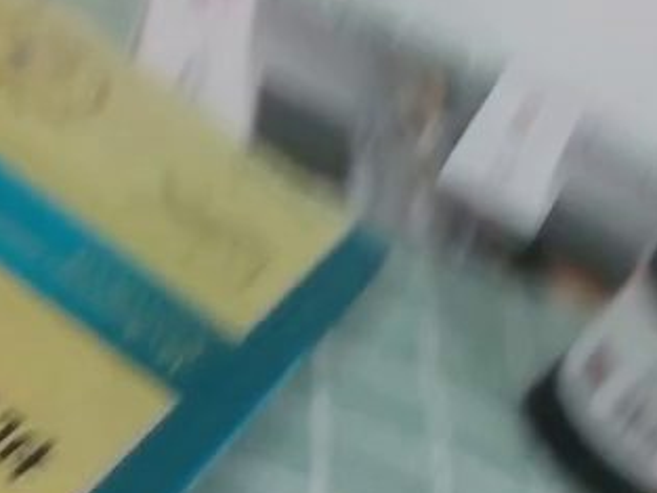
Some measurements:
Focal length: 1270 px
Question: Report the depth value at the point at 36,204. Answer in inches. Digits only.
Answer: 16.5

Question: Compute the depth of the point at 158,466 in camera coordinates. Answer in inches. Digits only.
Answer: 13.9

Question: Please tell me whether the point at 70,458 or the point at 580,133 is farther from the camera.
Answer: point at 580,133

Question: the point at 129,426 or the point at 536,426 nearer to camera
Answer: point at 129,426

